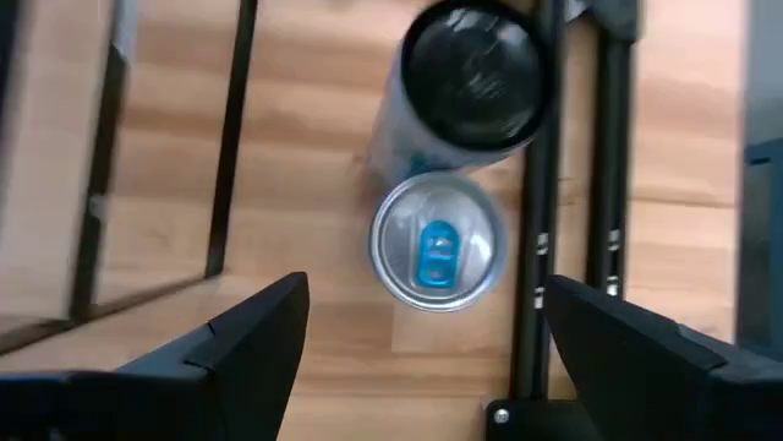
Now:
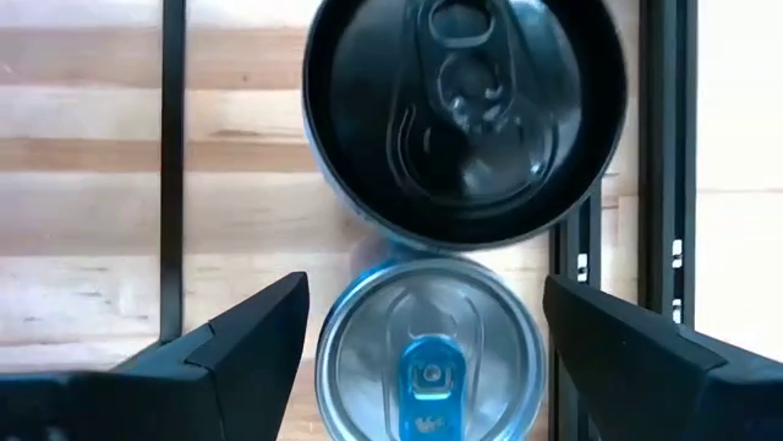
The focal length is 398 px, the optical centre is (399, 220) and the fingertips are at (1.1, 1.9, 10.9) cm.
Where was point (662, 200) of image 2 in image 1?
[605, 201]
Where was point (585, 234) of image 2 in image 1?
[546, 218]
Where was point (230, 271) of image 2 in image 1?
[265, 225]
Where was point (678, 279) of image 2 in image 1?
[615, 259]
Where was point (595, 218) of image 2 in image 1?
[554, 208]
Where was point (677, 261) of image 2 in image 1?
[614, 246]
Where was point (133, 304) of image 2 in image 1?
[186, 244]
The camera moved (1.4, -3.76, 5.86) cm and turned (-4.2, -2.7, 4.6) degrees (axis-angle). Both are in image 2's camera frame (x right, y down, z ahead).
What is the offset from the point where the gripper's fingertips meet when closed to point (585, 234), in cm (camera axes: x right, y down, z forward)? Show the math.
Match in image 1: (546, 218)
Lens distortion: small
With the camera's turn undone = (546, 218) rotated by (4.2, 2.7, -4.6) degrees = (567, 176)
Parallax in y = 176 - 234 = -58 px
Pixels from centre = 176 - 220 = -44 px
Depth = (focal length × move down - pixels from centre × move ahead) / parallax = (398 × (-3.76) - (-44) × 5.86) / (-58) = (-1496.48 - (-257.84)) / (-58) = -1238.64 / (-58) = 21.4 cm
Right of the camera = (x - centre x) × depth / focal length = (585 - 399) × 21.4 / 398 = 10.0 cm
Down from the camera = (y - centre y) × depth / focal length = (234 - 220) × 21.4 / 398 = 0.8 cm
From the fingertips = (right, down, depth) - fingertips = (10.0, 0.8, 21.4) - (1.1, 1.9, 10.9) = (8.9, -1.1, 10.5) cm
Between the fingers? no
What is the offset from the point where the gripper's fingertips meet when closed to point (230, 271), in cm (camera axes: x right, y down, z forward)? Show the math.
Match in image 1: (265, 225)
Lens distortion: small
With the camera's turn undone = (265, 225) rotated by (4.2, 2.7, -4.6) degrees = (285, 206)
Parallax in y = 206 - 271 = -65 px
Pixels from centre = 206 - 220 = -14 px
Depth = (focal length × move down - pixels from centre × move ahead) / parallax = (398 × (-3.76) - (-14) × 5.86) / (-65) = (-1496.48 - (-82.04)) / (-65) = -1414.44 / (-65) = 21.8 cm
Right of the camera = (x - centre x) × depth / focal length = (230 - 399) × 21.8 / 398 = -9.3 cm
Down from the camera = (y - centre y) × depth / focal length = (271 - 220) × 21.8 / 398 = 2.8 cm
From the fingertips = (right, down, depth) - fingertips = (-9.3, 2.8, 21.8) - (1.1, 1.9, 10.9) = (-10.4, 0.9, 10.9) cm
Between the fingers? no
